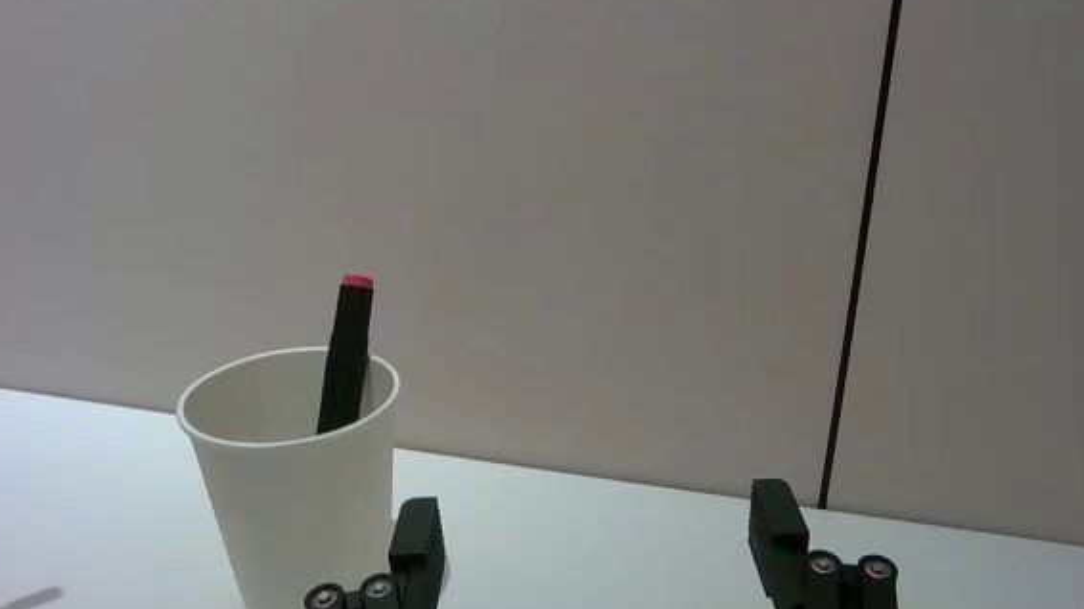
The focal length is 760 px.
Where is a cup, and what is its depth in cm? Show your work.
Pixel: (290, 498)
Endpoints: (216, 525), (391, 462)
Span in the image = sqrt((391 - 216)^2 + (525 - 462)^2) = 186 px
True span ≈ 7.5 cm
Distance from the camera = focal length * true span / span in the image = 760 * 7.5 / 186 = 30.6 cm
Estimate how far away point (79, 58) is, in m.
0.440
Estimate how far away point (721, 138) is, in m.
0.383
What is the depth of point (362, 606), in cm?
14.1
